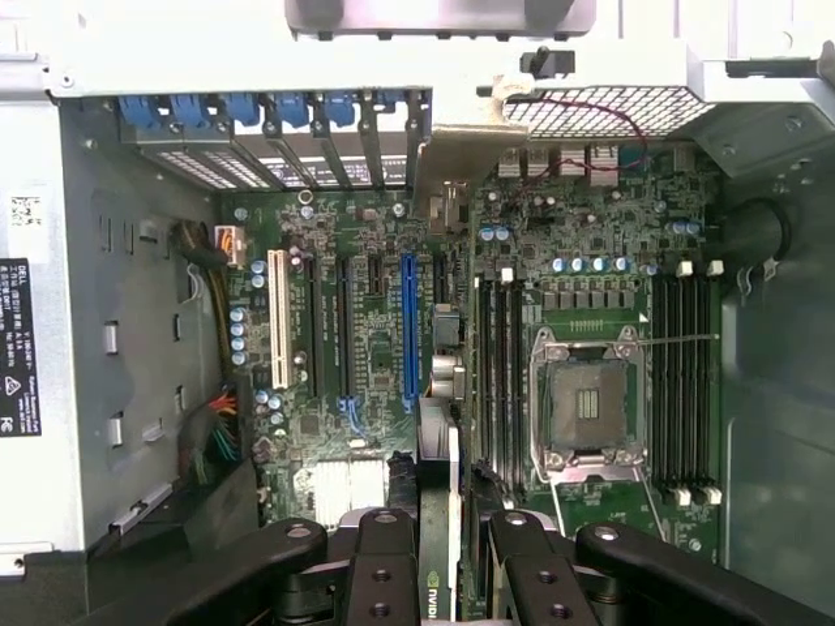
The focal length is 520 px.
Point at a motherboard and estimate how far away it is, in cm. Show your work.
Position in the image: (576, 274)
Edges: (232, 352), (718, 352)
Apparent span = 718 - 232 = 486 px
True span ≈ 31.6 cm
Distance from the camera = focal length · true span / apparent span = 520 · 31.6 / 486 = 33.8 cm
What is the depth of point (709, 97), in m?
0.197
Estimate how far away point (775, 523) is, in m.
0.295
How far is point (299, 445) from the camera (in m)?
0.332
